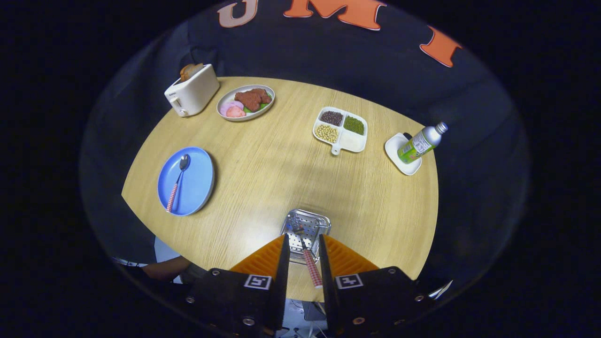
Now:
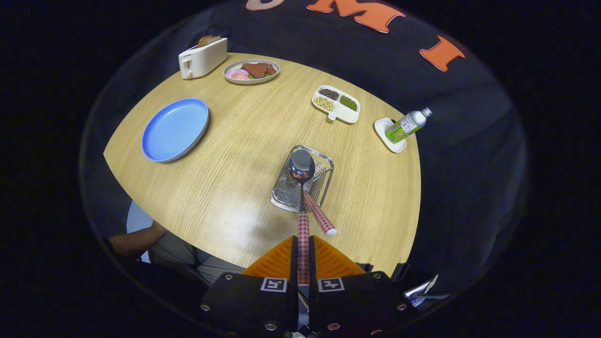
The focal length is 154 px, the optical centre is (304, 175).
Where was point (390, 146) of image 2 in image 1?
[404, 169]
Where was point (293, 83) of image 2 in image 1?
[291, 110]
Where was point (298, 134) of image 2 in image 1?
[302, 177]
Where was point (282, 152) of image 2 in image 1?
[287, 200]
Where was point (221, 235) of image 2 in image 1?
hidden
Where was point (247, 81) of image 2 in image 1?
[243, 118]
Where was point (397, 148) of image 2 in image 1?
[412, 169]
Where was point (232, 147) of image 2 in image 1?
[239, 197]
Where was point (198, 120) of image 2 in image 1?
[204, 172]
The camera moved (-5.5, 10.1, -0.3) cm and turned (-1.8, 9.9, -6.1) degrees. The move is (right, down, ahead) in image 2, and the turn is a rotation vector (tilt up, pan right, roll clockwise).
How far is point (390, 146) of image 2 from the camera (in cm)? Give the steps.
In image 1: (404, 169)
Lens distortion: too large to triangulate
Depth ≈ 42.9 cm
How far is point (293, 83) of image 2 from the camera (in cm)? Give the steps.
In image 1: (291, 110)
Lens distortion: too large to triangulate
Depth ≈ 43.7 cm
